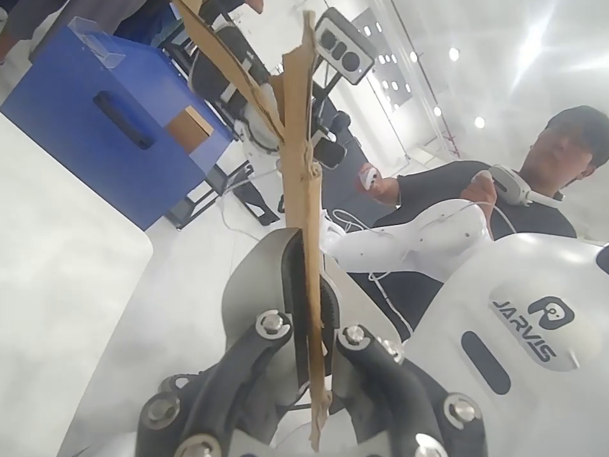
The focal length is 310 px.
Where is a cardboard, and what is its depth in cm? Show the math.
Position in the image: (189, 127)
Endpoints: (177, 115), (202, 142)
Apparent size = sqrt((202 - 177)^2 + (142 - 115)^2) = 37 px
Actual size: about 8.5 cm
Depth = focal length * actual size / apparent size = 310 * 8.5 / 37 = 71.2 cm
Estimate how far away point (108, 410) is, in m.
1.02
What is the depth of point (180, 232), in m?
2.07
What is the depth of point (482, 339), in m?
0.31
